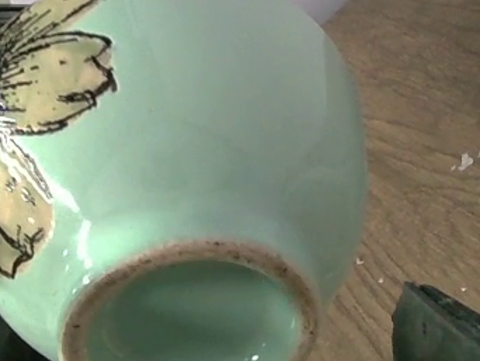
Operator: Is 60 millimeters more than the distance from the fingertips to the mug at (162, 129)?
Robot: yes
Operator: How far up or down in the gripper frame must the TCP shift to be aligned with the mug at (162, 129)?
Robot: 24 millimeters up
